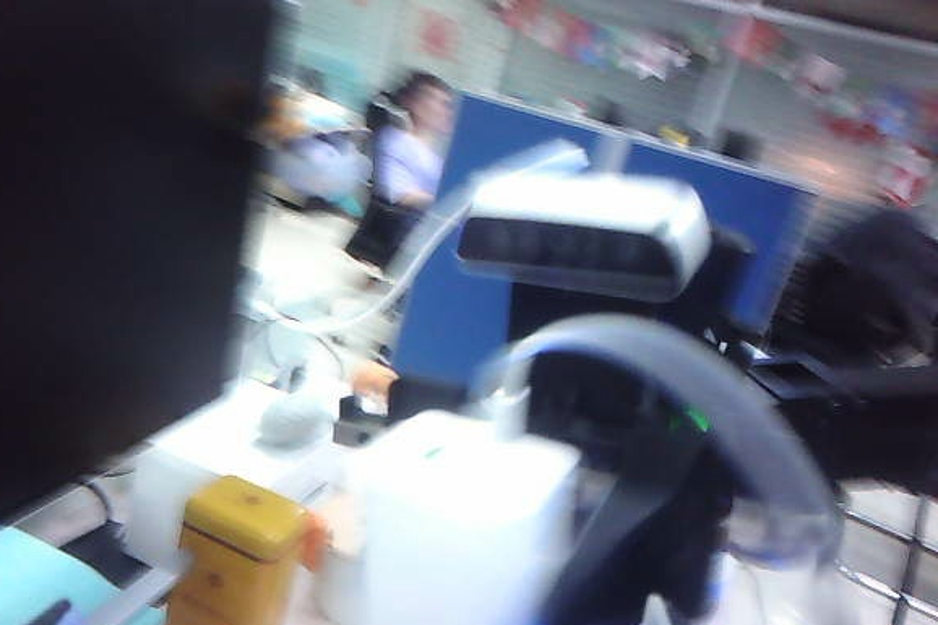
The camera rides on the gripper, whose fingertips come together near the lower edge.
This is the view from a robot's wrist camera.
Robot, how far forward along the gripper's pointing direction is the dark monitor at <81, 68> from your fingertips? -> Around 312 mm
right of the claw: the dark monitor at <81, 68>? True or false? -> False
